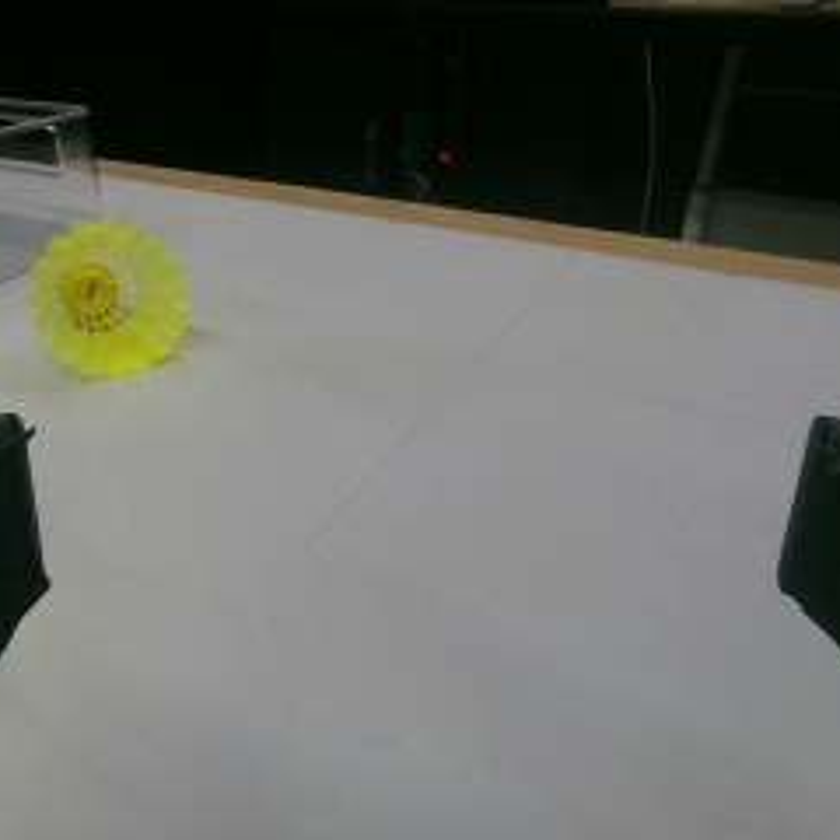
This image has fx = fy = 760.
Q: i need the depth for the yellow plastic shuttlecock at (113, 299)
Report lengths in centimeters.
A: I'd estimate 32.4 centimeters.
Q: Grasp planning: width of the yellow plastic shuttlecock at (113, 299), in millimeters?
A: Best guess: 61 millimeters.
